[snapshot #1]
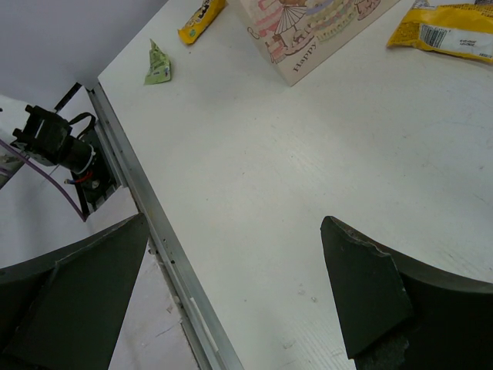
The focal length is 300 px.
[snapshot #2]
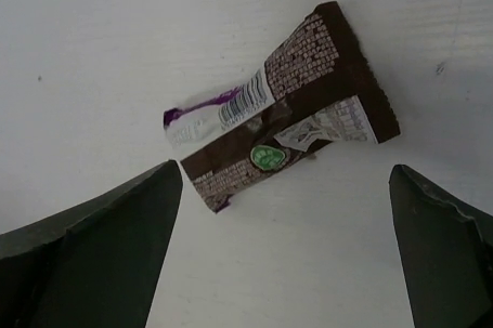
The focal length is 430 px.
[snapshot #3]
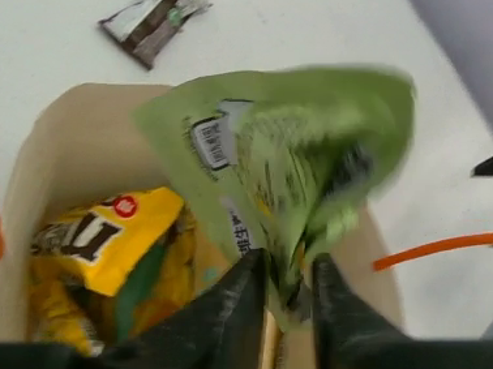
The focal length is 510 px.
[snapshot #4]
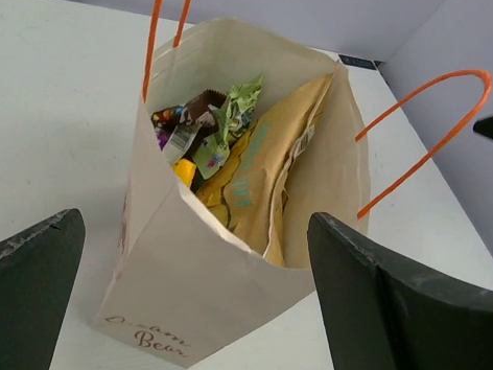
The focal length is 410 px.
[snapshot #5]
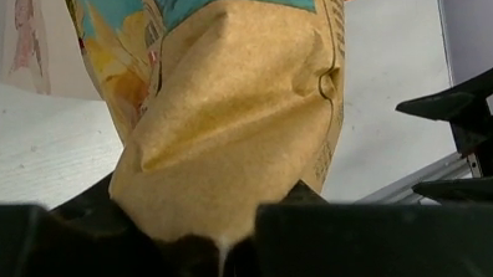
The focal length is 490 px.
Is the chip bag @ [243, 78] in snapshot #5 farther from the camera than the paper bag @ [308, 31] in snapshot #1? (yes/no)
No
